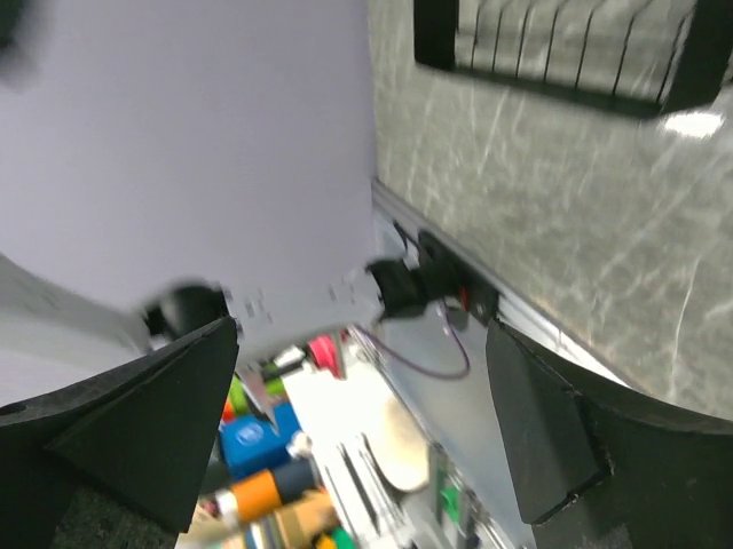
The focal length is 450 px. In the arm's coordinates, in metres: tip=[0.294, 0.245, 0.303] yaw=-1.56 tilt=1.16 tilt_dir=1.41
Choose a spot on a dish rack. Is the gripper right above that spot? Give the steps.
Dish rack: pixel (632, 57)
Going straight down, the gripper lands: right of the picture
Offset right in the picture: about -0.156 m
Offset up in the picture: about 0.014 m
Picture right, in the arm's axes = (cos(yaw), sin(yaw)) = (cos(-1.56), sin(-1.56)) = (0.011, -1.000)
Picture up, in the arm's axes = (-sin(yaw), cos(yaw)) = (1.000, 0.011)
Move = offset right * picture right + offset up * picture up = -0.156 * (0.011, -1.000) + 0.014 * (1.000, 0.011) = (0.012, 0.156) m
New position = tip + move = (0.294, 0.245) + (0.012, 0.156) = (0.306, 0.401) m
Distance to move = sqrt(0.012^2 + 0.156^2) = 0.156 m
Lined up (within 0.02 m)? 0.156 >= 0.02, so no
